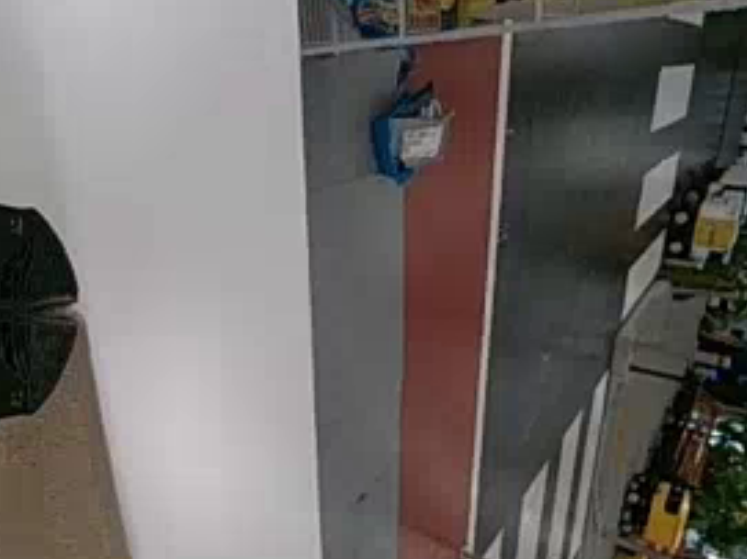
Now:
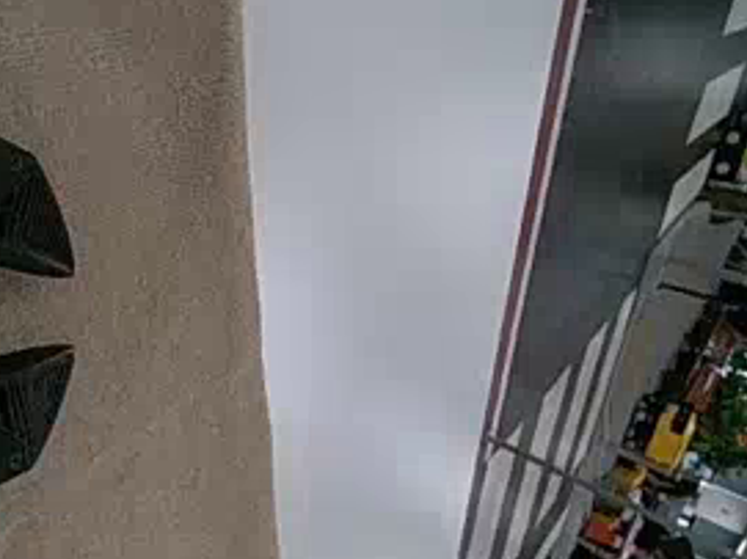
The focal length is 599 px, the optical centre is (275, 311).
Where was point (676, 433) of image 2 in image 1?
[672, 514]
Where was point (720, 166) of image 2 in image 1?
[673, 245]
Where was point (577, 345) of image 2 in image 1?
[552, 439]
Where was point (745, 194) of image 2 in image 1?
[701, 271]
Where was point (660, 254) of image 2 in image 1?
[626, 336]
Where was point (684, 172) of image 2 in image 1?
[639, 254]
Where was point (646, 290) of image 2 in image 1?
[617, 373]
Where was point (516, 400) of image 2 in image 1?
[492, 506]
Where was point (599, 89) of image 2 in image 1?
[534, 196]
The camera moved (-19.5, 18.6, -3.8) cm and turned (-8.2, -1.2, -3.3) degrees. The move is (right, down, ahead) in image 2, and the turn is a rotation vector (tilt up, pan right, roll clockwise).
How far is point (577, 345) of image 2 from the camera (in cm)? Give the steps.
In image 1: (552, 439)
Lens distortion: small
With the camera's turn undone = (552, 439) rotated by (8.2, 1.2, 3.3) degrees = (556, 368)
Disparity in y = 368 - 345 = 23 px
Pixels from centre = 368 - 311 = 57 px
Depth = (focal length * move down - pixels from centre * move ahead) / disparity = (599 * 18.6 - 57 * (-3.8)) / 23 = (11141.4 - (-216.6)) / 23 = 11358 / 23 = 493.8 cm
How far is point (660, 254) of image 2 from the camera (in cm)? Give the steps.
In image 1: (626, 336)
Lens distortion: small
With the camera's turn undone = (626, 336) rotated by (8.2, 1.2, 3.3) degrees = (644, 271)
Disparity in y = 271 - 254 = 17 px
Pixels from centre = 271 - 311 = -40 px
Depth = (focal length * move down - pixels from centre * move ahead) / disparity = (599 * 18.6 - (-40) * (-3.8)) / 17 = (11141.4 - 152) / 17 = 10989.4 / 17 = 646.4 cm
